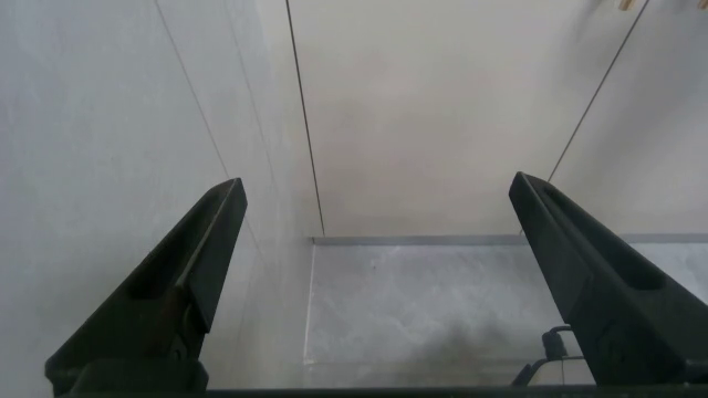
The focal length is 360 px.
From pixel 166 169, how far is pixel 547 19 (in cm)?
41.9

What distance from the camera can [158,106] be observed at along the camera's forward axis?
199 mm

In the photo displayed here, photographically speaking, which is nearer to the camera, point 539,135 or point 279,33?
point 279,33

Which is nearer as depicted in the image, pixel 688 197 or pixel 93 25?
pixel 93 25

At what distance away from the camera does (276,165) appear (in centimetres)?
45.4

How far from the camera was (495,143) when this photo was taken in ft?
1.789

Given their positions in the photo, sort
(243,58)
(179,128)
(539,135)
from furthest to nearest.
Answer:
(539,135)
(243,58)
(179,128)

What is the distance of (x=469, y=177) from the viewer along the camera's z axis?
23.78 inches

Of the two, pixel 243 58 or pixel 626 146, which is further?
pixel 626 146

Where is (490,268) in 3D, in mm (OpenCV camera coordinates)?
(301, 145, 801)

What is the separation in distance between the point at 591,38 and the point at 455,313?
53.1cm

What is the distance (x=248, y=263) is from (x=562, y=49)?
17.17 inches

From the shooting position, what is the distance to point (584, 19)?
0.402 meters

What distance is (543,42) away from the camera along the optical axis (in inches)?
16.60

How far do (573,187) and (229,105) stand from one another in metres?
0.595

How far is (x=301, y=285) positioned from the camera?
65.3 cm

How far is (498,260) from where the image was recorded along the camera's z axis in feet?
2.668

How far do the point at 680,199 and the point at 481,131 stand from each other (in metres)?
0.452

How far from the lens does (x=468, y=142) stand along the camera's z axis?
0.541 m

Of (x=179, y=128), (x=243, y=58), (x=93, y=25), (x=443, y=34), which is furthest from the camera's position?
(x=443, y=34)

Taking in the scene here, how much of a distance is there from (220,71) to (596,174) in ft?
2.002

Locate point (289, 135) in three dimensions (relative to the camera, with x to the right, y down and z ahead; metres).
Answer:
(-0.094, -0.096, 0.518)

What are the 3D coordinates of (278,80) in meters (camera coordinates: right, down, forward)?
(-0.095, -0.152, 0.447)
